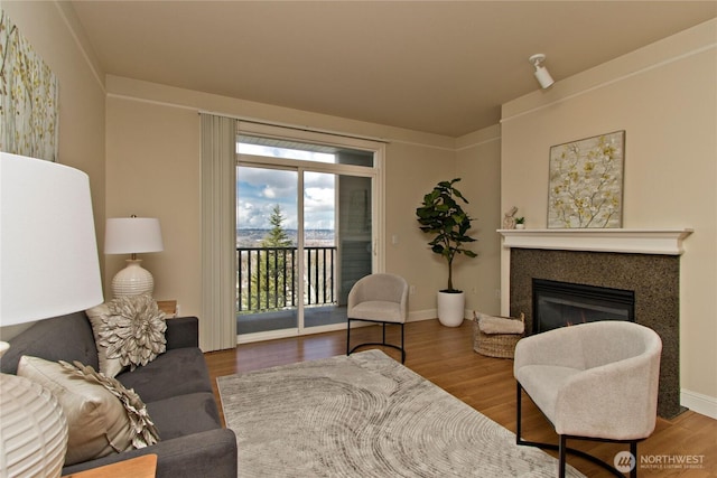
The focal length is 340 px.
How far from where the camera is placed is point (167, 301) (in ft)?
10.2

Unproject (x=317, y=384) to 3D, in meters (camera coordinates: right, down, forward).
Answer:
(-0.32, 1.13, 2.62)

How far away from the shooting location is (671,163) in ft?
7.84

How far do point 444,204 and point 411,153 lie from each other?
2.87 ft

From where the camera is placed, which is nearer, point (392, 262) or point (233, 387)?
point (233, 387)

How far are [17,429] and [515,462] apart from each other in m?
1.99

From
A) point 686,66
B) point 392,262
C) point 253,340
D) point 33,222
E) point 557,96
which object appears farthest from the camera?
point 392,262

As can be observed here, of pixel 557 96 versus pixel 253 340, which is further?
pixel 253 340

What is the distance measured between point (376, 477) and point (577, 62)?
3306 mm

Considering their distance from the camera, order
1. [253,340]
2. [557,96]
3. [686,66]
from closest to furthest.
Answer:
[686,66], [557,96], [253,340]

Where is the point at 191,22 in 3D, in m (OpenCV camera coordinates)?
(-1.14, -1.47, 2.30)

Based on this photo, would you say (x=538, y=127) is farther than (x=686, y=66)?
Yes

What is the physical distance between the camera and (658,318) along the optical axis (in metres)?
2.38

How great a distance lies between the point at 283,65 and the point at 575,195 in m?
2.73

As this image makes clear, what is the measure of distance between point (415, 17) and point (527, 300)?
106 inches

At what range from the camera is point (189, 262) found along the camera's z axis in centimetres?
336

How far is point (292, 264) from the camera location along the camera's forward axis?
13.1 feet

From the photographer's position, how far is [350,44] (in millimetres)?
2518

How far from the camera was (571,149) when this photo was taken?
296cm

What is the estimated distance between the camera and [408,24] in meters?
2.27

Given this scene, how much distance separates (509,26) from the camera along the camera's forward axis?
229cm

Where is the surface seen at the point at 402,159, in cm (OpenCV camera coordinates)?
(60, -107, 456)

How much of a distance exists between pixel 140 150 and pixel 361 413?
3.01 m
